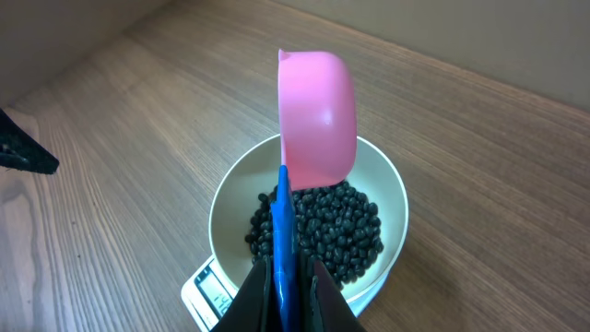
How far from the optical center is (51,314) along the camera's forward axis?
0.37m

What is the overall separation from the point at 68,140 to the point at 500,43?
28.11 inches

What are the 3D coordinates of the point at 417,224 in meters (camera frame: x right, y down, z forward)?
(0.134, 0.064, 0.320)

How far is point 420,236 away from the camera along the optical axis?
312 mm

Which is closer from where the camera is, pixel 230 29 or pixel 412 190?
pixel 412 190

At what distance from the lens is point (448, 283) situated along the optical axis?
28.3 centimetres

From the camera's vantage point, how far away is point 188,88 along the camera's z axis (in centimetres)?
55.6

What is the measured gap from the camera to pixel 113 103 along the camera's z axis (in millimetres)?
589

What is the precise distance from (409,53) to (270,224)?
0.35 meters

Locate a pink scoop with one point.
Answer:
[317,116]

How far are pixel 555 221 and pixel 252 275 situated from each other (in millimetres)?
342

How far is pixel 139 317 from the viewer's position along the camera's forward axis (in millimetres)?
336

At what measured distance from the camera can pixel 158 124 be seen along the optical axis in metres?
0.52

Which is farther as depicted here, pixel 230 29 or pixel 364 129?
pixel 230 29

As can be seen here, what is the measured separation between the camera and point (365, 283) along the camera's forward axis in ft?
0.83

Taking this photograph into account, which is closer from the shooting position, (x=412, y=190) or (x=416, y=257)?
(x=416, y=257)

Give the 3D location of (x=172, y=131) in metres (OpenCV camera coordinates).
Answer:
(-0.199, -0.057, 0.498)

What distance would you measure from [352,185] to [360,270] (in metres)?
0.09
